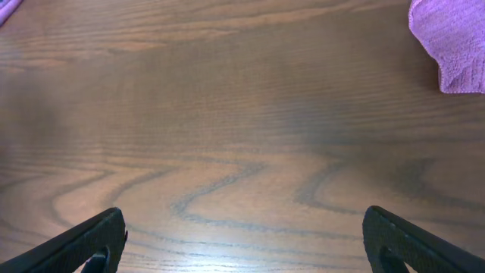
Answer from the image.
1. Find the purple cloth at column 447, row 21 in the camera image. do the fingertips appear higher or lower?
lower
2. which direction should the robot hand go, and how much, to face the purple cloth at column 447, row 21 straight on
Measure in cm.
right 20.6, up 7.4
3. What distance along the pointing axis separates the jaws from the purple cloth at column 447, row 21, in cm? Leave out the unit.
19.9
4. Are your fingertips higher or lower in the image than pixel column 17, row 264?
higher
